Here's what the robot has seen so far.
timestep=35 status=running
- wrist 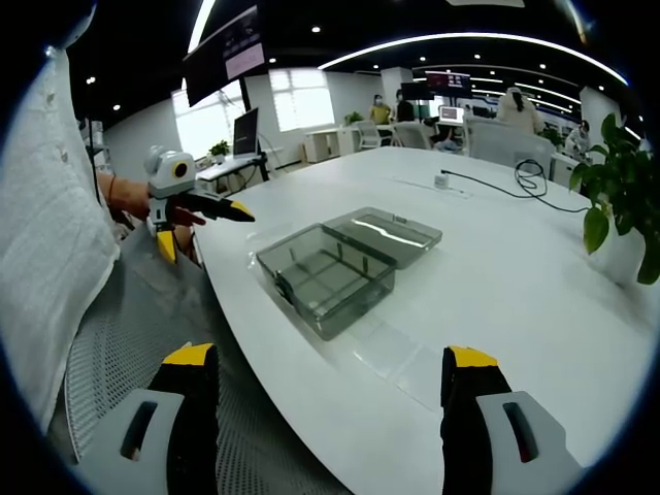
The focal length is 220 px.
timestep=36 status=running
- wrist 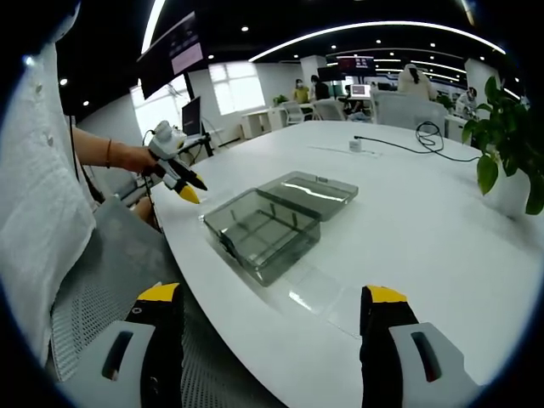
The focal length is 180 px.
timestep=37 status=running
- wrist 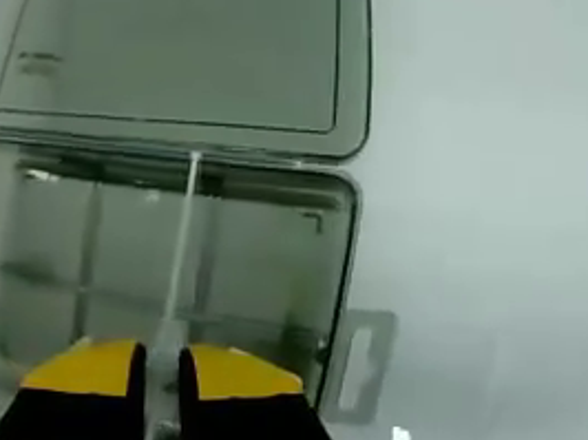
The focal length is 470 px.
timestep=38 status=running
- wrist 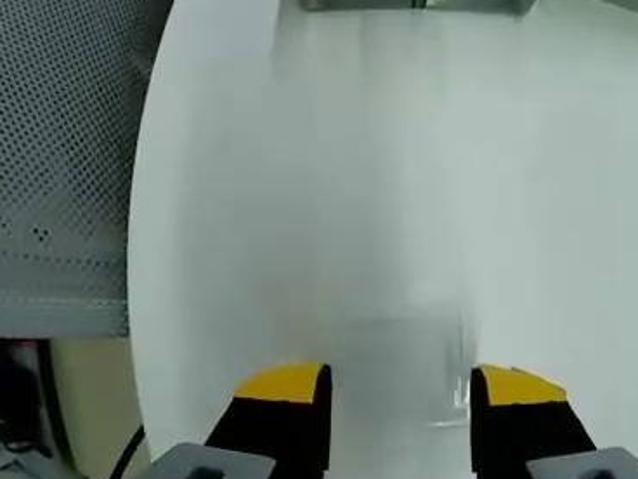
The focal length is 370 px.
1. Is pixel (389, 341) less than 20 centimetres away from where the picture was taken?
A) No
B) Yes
B
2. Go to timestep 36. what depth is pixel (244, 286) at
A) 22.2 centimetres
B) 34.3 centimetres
A
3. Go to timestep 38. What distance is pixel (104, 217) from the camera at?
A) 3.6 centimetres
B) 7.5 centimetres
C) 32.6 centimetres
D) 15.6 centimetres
D
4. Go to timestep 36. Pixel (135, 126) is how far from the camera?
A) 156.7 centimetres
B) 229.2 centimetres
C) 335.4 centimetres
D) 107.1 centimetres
C
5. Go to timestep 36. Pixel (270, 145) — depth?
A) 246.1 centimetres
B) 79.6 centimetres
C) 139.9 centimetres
B
